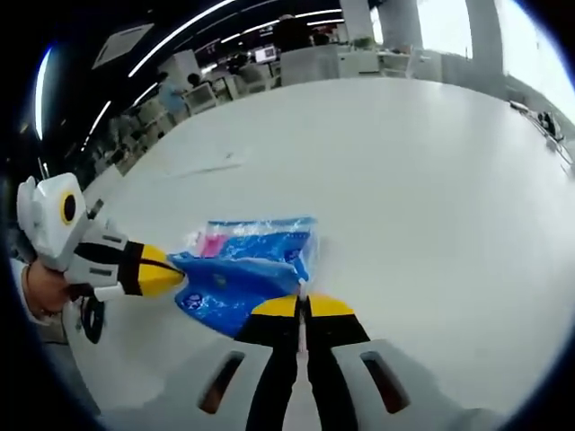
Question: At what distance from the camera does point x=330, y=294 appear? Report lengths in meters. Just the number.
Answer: 0.138

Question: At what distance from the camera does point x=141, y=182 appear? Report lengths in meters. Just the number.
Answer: 0.422

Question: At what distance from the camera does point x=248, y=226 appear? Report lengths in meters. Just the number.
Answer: 0.187

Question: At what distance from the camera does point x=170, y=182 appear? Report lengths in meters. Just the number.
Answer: 0.345

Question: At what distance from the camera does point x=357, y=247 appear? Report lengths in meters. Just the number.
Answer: 0.160

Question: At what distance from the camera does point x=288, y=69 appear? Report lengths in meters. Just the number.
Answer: 1.124

